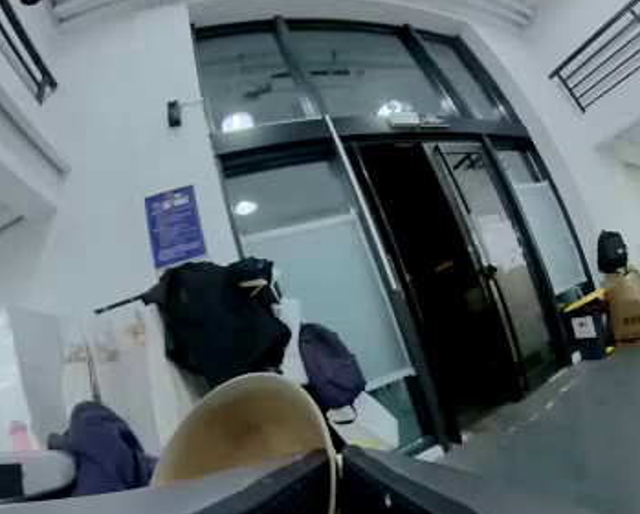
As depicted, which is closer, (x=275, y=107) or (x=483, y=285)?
(x=483, y=285)

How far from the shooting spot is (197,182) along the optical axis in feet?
5.25

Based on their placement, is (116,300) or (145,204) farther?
(145,204)

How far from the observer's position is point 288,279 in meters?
1.87

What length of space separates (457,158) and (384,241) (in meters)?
1.34

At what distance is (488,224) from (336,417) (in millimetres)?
2253

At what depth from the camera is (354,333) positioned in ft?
6.02

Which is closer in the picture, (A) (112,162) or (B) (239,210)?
(A) (112,162)

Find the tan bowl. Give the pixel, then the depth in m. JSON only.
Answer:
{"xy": [233, 424], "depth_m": 0.129}

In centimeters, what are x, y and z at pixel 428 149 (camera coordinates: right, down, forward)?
(98.5, -102.6, 248.0)

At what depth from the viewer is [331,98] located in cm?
259.7

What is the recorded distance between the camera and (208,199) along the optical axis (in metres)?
1.57

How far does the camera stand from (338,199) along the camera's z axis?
2239mm

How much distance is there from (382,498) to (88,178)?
2.14m

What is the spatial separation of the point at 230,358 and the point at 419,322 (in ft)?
4.56

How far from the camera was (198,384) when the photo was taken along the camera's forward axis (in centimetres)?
99.5

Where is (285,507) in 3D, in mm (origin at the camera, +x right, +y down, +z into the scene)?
(-12, 75, 63)

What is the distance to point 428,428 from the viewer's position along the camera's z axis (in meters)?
1.70
